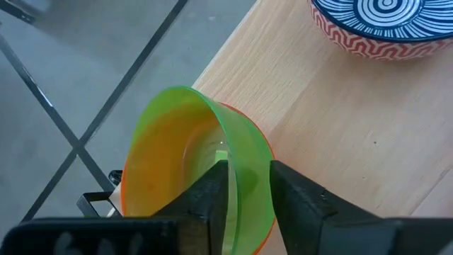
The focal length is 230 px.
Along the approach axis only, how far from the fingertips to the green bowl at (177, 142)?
about 7.9 cm
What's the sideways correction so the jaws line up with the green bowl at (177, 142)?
left 5.3 cm
